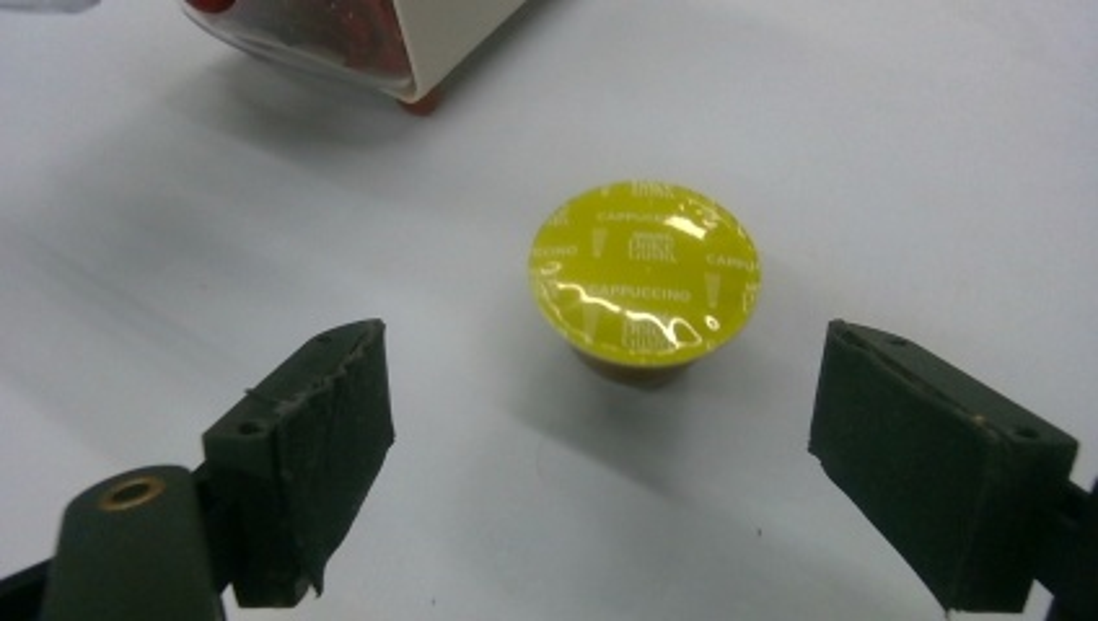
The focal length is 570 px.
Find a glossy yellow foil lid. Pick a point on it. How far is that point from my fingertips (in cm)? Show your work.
Where the fingertips would meet: pixel (592, 343), depth ≈ 11.2 cm
Glossy yellow foil lid: pixel (643, 275), depth ≈ 12.9 cm
Ahead = object depth - fingertip depth = 12.9 - 11.2 = 1.7 cm
Right of the fingertips ≈ 1.3 cm
Down from the fingertips ≈ -1.4 cm
Straight-line distance = sqrt(ahead^2 + right^2 + down^2) = sqrt(1.7^2 + 1.3^2 + (-1.4)^2) = 2.6 cm
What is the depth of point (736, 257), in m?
0.131
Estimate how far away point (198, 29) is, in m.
0.268
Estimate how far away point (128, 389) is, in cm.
16.2
